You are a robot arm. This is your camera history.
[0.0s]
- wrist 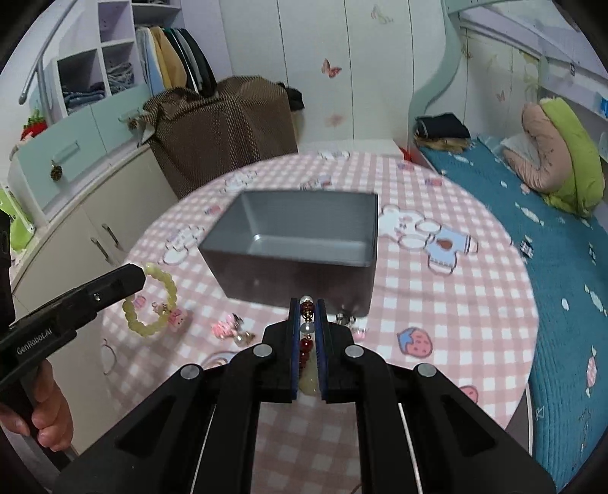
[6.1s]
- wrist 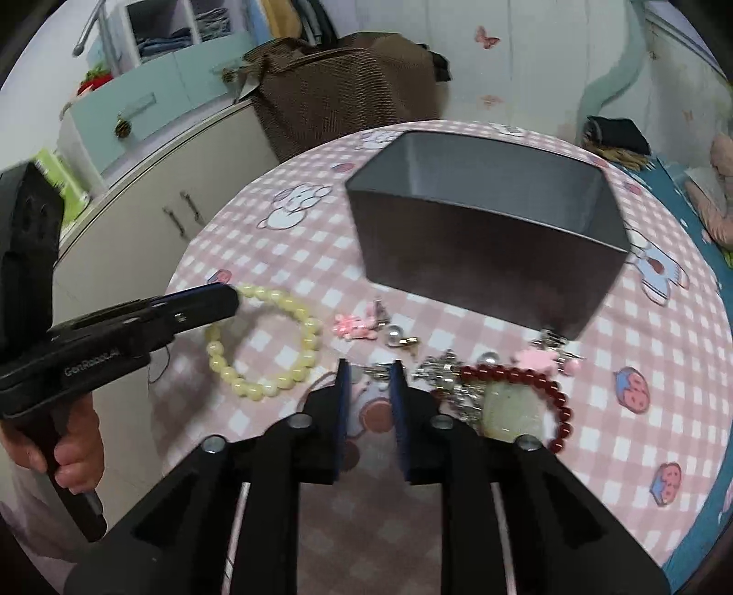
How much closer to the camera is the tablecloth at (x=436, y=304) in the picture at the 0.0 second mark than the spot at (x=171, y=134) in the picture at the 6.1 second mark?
412mm.
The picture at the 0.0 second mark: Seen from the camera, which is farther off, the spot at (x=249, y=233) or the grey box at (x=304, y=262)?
The spot at (x=249, y=233).
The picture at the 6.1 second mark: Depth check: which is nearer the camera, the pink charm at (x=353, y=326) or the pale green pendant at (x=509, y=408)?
The pale green pendant.
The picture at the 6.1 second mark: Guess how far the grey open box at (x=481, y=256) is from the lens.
About 123mm.
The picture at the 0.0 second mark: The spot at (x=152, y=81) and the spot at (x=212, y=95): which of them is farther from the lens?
The spot at (x=212, y=95).
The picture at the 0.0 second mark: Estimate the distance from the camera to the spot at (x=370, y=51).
About 983mm.
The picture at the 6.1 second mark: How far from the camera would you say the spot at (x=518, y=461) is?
About 58mm.
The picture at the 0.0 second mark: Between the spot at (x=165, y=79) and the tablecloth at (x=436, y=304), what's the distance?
About 1301mm.
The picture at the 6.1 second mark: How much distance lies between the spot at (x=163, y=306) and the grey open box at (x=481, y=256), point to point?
About 151mm.
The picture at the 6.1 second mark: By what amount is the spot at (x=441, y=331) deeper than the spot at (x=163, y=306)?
About 42mm.
